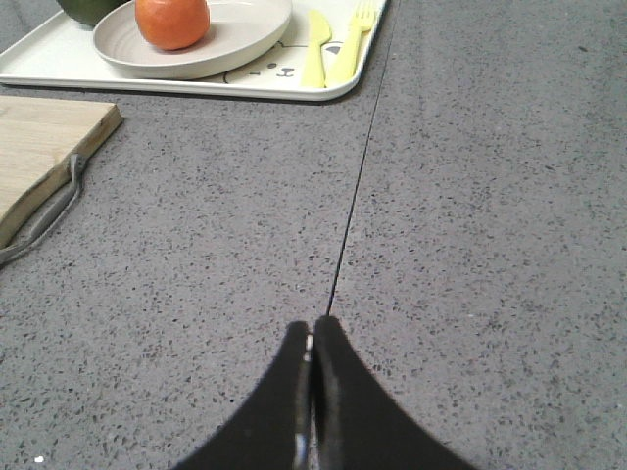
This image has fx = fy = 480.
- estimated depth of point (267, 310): 0.27 metres.
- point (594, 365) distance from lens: 0.23 metres.
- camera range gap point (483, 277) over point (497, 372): 0.04 metres.
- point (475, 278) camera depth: 0.27 metres.
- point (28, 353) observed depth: 0.26 metres.
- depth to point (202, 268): 0.29 metres.
